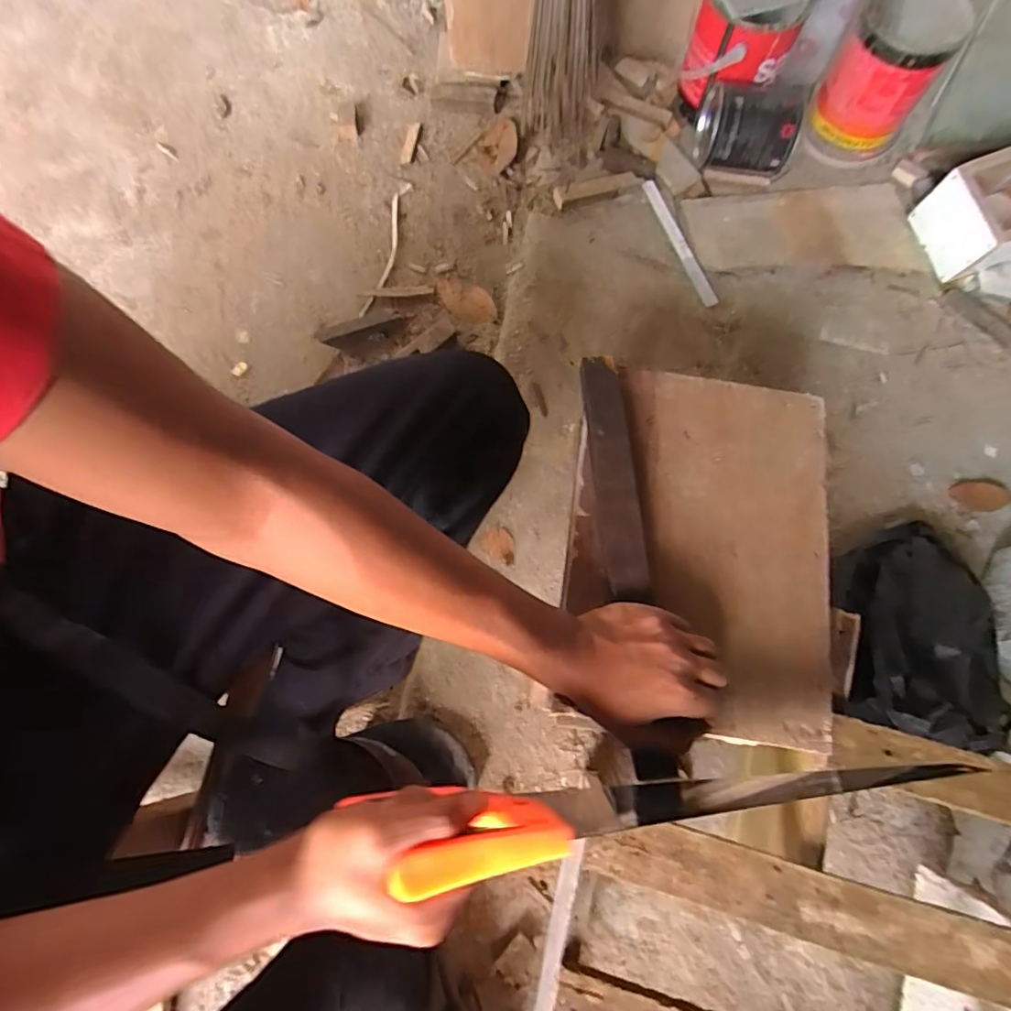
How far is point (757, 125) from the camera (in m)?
0.78
